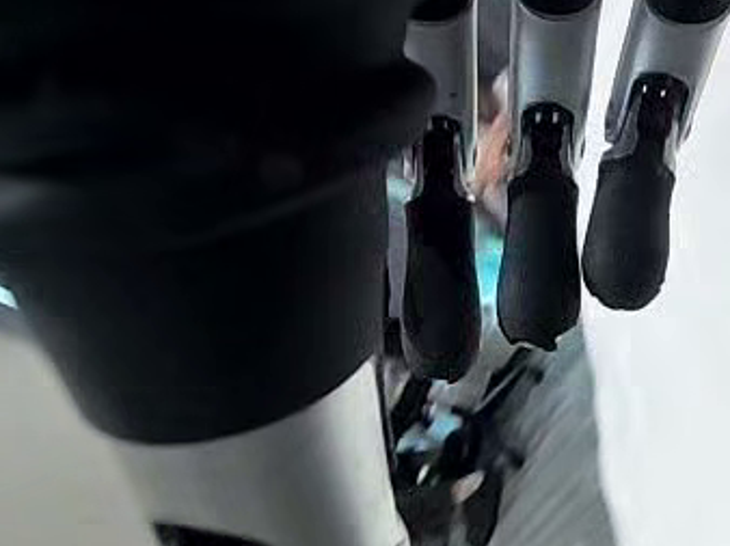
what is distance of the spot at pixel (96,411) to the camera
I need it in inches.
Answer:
2.7 inches.
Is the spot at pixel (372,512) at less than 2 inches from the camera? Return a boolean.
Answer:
False
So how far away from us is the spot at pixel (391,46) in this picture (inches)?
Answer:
2.4 inches.
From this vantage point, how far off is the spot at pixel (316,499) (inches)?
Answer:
2.7 inches.
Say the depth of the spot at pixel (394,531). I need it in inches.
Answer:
3.0 inches.
